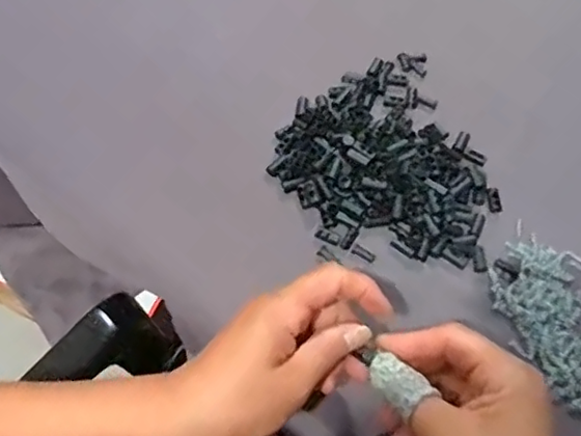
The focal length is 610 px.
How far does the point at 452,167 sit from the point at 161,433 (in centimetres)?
28.4

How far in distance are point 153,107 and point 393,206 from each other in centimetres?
37.5

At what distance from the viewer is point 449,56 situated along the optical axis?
0.591 m

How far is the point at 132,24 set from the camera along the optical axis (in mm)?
664

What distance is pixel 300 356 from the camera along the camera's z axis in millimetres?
347

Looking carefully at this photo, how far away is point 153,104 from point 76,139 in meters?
0.099

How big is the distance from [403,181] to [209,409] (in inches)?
8.66

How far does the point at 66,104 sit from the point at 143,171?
0.120 m

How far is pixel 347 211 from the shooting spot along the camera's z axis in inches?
17.96

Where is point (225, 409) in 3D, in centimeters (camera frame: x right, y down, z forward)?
(-3.5, 10.0, 33.4)

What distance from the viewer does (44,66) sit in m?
0.640

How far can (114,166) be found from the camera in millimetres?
718

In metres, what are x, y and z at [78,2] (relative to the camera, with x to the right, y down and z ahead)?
(-0.231, -0.234, 0.623)

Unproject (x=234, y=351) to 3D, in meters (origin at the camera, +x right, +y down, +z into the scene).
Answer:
(-0.031, 0.071, 0.337)

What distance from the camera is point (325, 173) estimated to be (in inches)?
18.12

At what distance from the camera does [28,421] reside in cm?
34.4

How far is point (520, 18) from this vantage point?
0.594 m

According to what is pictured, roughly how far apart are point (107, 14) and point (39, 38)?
0.256ft
